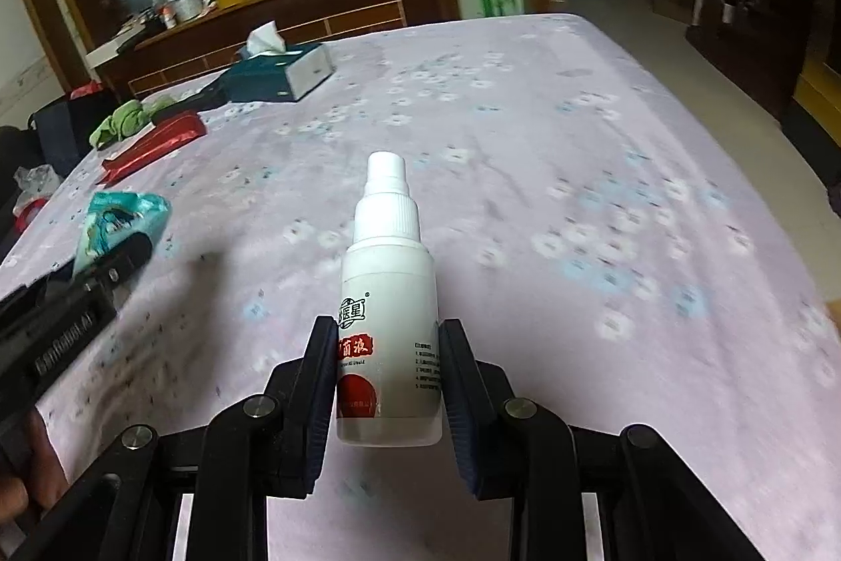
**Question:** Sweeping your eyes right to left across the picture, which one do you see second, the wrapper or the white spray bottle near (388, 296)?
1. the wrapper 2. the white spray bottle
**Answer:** 1

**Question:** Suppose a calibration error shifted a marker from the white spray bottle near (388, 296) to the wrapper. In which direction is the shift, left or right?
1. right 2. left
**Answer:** 2

